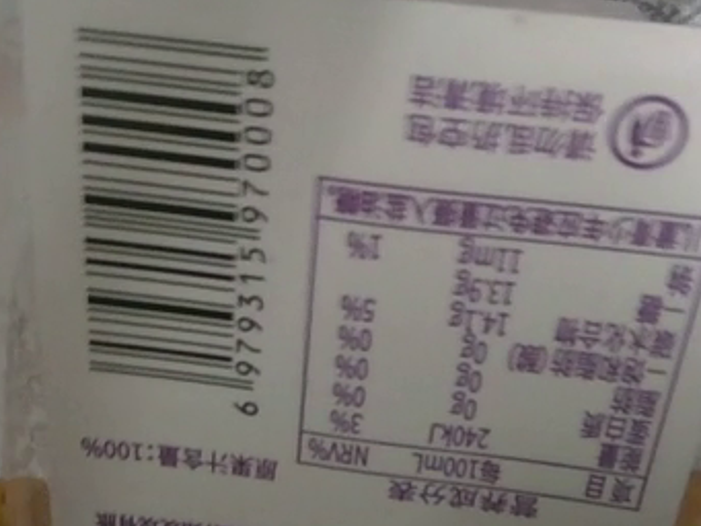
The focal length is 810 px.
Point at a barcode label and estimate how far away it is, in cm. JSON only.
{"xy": [175, 109], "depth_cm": 5.8}
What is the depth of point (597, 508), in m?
0.066
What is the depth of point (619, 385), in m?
0.062
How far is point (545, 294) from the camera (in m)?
0.060
